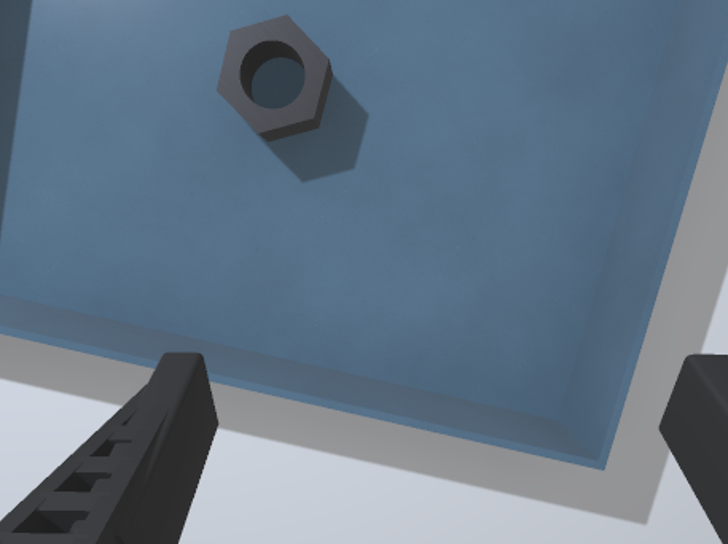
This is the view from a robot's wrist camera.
Camera-to-tray at (336,240) range? I need it in cm. 24.0 cm
Taking depth into account, what's the distance between the surface at (496,59) and the nut at (263,50)? I need it in cm. 9.3 cm
How far away from the viewer does the nut at (263,50) sit? I need it in cm. 22.3 cm
Give me the direct distance from the tray at (336,240) to the surface at (150,104). I need it in cm. 9.6 cm
